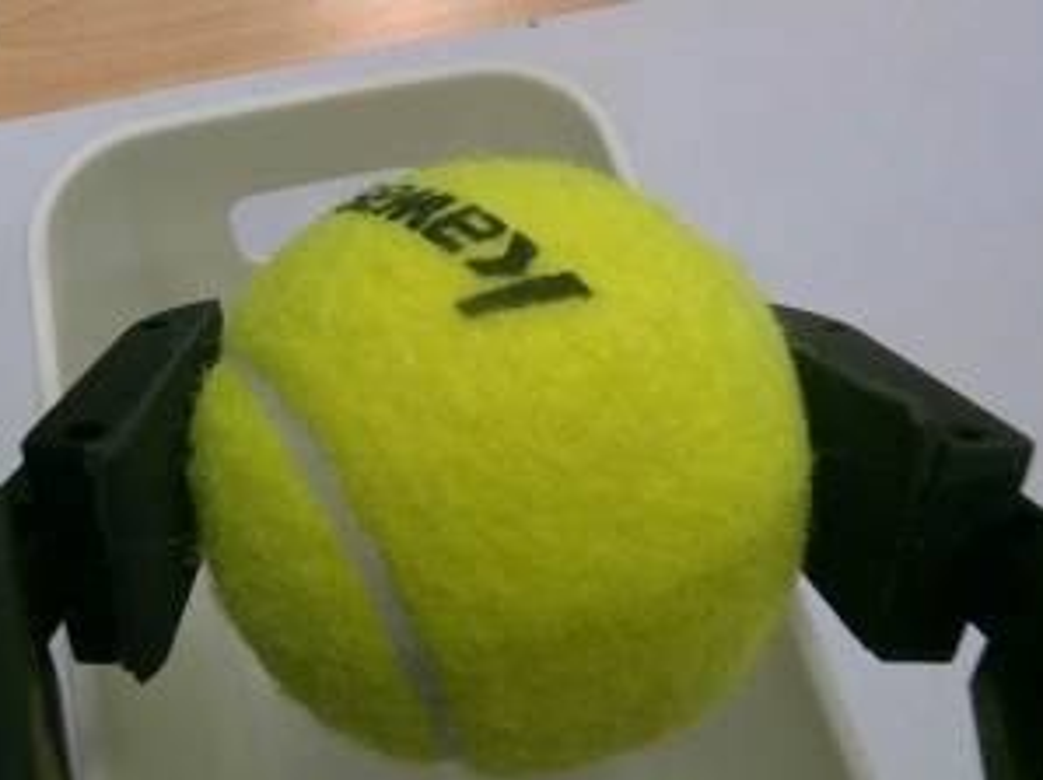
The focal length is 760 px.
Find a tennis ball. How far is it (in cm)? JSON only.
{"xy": [498, 470], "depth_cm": 6.8}
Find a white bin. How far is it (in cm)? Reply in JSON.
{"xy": [292, 778], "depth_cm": 17.5}
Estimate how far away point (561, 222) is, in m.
0.080
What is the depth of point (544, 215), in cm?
8.1
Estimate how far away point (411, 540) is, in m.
0.069
